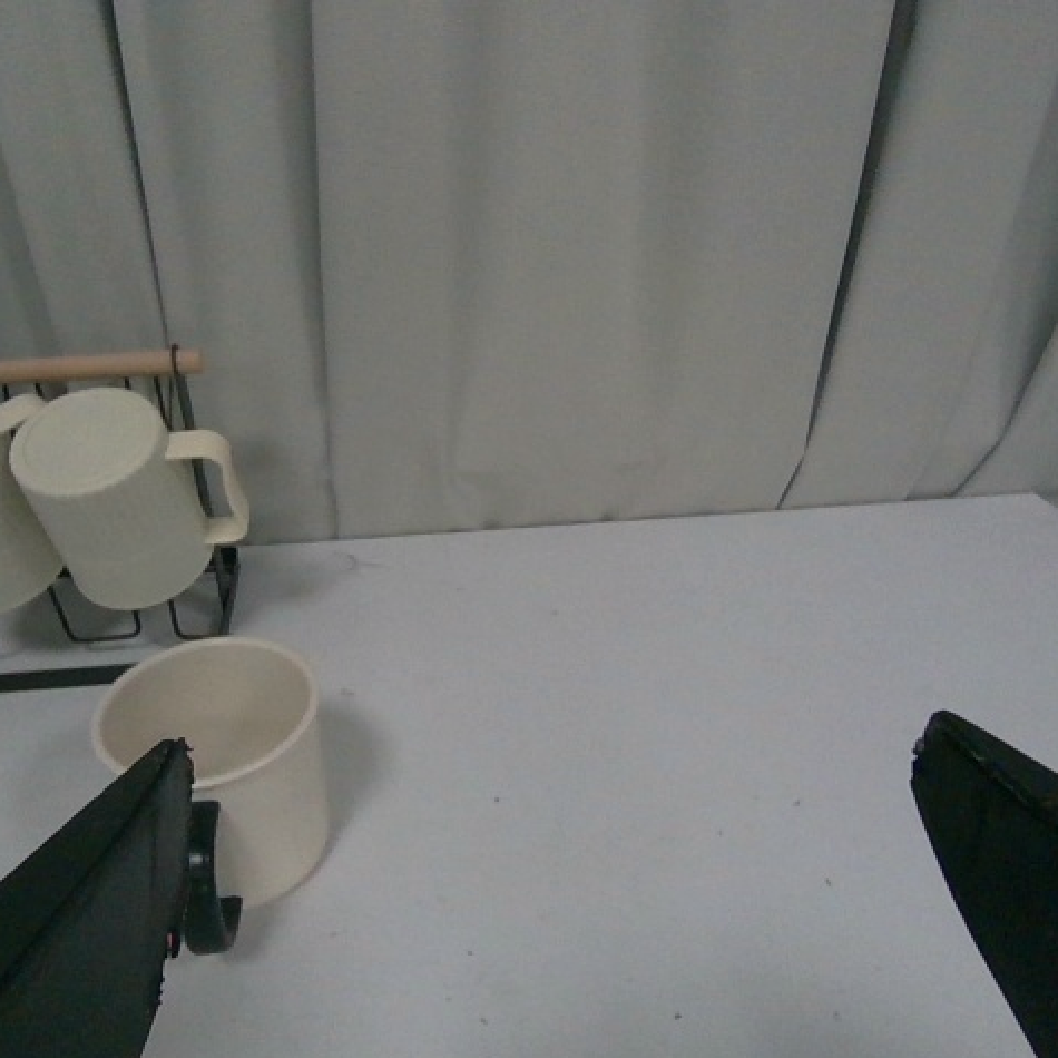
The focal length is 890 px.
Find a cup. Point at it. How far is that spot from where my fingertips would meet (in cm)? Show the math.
Where the fingertips would meet: at (514, 744), depth ~ 10.0 cm
Cup: at (237, 696), depth ~ 42.6 cm
Forward = object depth - fingertip depth = 42.6 - 10.0 = 32.6 cm
Right of the fingertips ~ -10.7 cm
Down from the fingertips ~ 5.0 cm
Distance = sqrt(forward**2 + right**2 + down**2) = sqrt(32.6**2 + (-10.7)**2 + 5.0**2) = 34.7 cm
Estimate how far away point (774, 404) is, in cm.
60.1
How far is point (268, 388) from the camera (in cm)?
55.9
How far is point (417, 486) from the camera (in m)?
0.622
